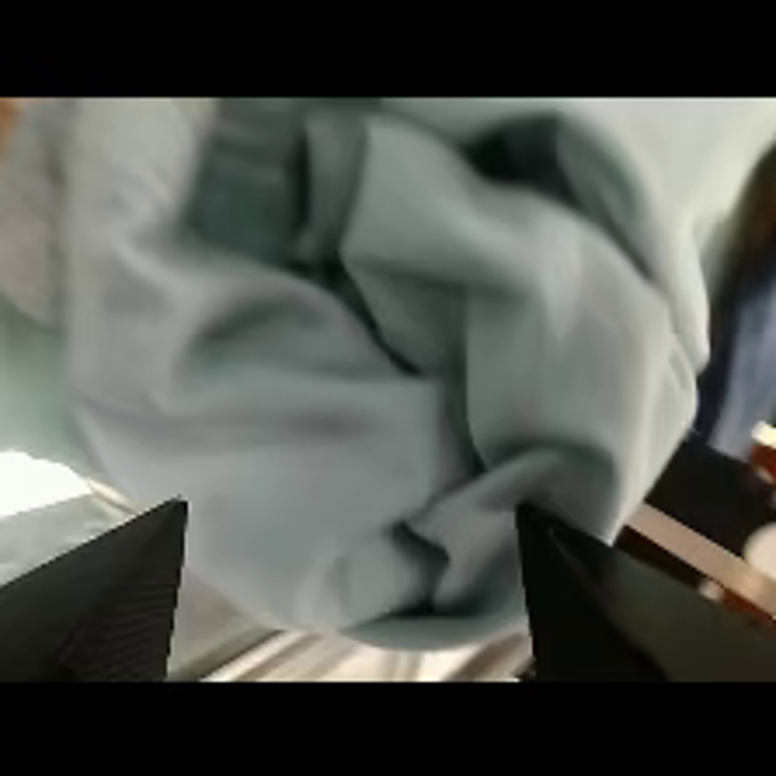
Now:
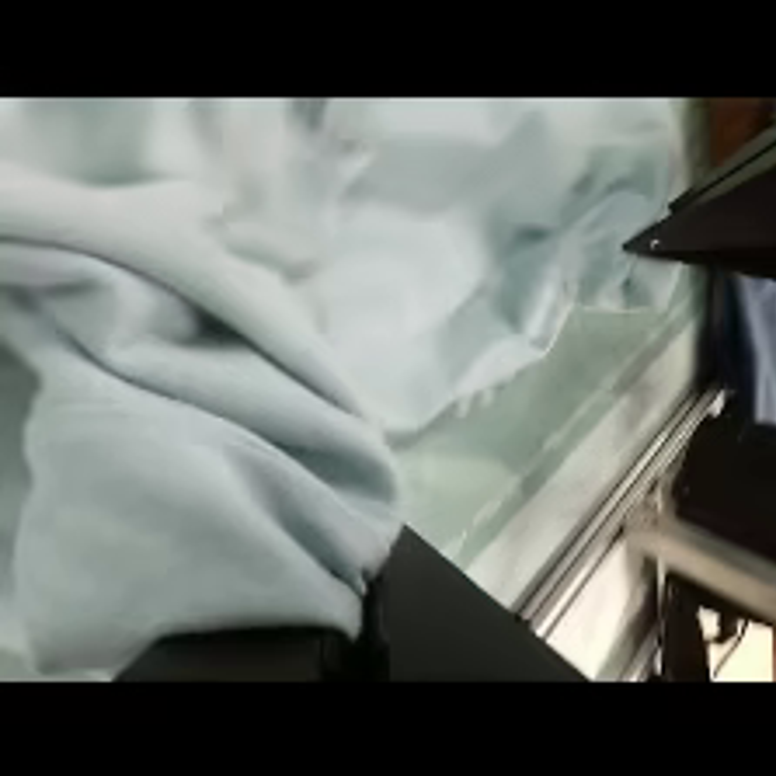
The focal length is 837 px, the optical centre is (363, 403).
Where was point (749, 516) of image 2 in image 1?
[694, 508]
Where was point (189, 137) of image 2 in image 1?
out of view
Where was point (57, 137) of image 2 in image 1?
out of view
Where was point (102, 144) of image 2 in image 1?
out of view
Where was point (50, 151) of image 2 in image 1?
out of view
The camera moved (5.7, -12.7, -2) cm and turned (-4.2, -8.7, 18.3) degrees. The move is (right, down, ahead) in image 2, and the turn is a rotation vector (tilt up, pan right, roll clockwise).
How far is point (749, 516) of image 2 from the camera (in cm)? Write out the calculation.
Match in image 1: (694, 508)
Lens distortion: small
Without the rotation = (694, 508) rotated by (4.2, 8.7, -18.3) degrees = (857, 314)
Parallax in y = 314 − 516 = -202 px
Pixels from centre = 314 − 403 = -89 px
Depth = (focal length × move down − pixels from centre × move ahead) ÷ parallax = (837 × (-12.7) − (-89) × (-2)) ÷ (-202) = (-10629.9 − 178) ÷ (-202) = -10807.9 ÷ (-202) = 53.5 cm
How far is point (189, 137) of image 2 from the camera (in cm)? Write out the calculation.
Match in image 1: out of view, so can't triangulate
Depth ≈ 23.7 cm
